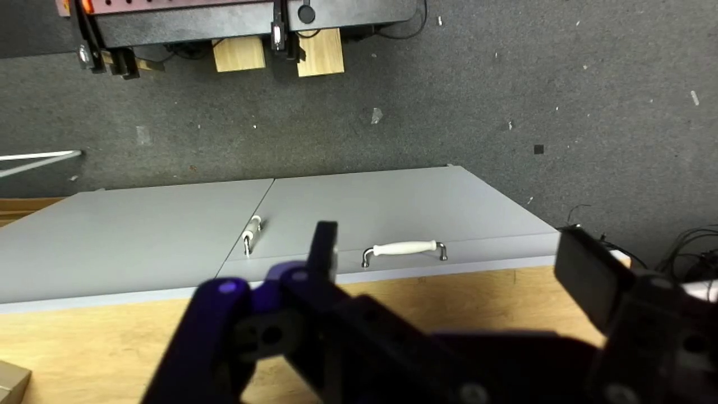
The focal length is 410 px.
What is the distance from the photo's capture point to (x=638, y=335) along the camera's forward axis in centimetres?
8.6

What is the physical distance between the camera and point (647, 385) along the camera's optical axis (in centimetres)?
7.0

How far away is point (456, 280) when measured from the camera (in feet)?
1.855

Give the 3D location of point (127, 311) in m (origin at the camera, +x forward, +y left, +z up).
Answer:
(0.549, 0.312, -0.143)

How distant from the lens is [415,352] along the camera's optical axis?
0.262 feet

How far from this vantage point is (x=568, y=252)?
0.152 meters

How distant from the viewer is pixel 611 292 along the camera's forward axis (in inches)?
4.94

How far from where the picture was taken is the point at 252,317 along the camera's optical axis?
10.9 centimetres

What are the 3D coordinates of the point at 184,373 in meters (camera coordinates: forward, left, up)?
(0.080, 0.034, -0.033)

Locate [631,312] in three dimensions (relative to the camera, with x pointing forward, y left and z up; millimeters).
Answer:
(95, -62, -25)

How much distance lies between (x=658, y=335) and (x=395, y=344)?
2.20 inches

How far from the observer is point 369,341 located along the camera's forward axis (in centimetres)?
8.3

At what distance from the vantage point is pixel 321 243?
0.139 meters

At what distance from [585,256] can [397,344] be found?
0.089m

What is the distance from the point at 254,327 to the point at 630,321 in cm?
9.0
